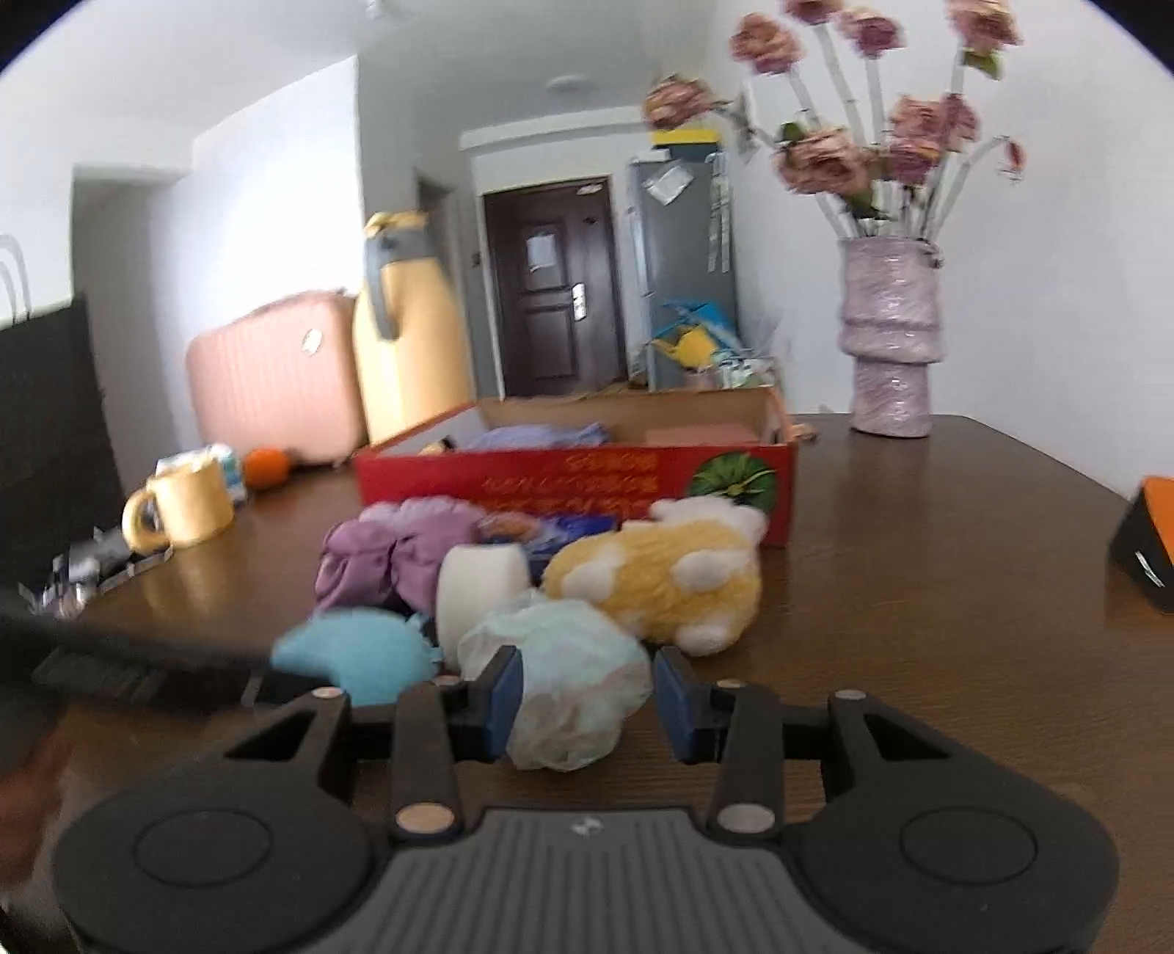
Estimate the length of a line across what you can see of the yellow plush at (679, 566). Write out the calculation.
Real span ≈ 8.3 cm
Opposite edges: (590, 537), (760, 593)
Span in the image = √((760 − 590)² + (593 − 537)²) = 179 px
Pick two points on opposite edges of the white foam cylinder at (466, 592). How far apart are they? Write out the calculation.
Real span ≈ 5.1 cm
Opposite edges: (436, 625), (513, 544)
Span in the image = √((513 − 436)² + (625 − 544)²) = 112 px
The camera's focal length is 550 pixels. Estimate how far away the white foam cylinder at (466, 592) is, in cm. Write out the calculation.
Depth = focal length × real span ÷ span in the image = 550 × 5.1 ÷ 112 = 25.0 cm
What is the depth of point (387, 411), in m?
0.61
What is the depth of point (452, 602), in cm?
23.1
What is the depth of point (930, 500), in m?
0.39
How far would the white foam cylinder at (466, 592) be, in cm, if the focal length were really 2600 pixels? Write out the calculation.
Depth = focal length × real span ÷ span in the image = 2600 × 5.1 ÷ 112 = 118.4 cm
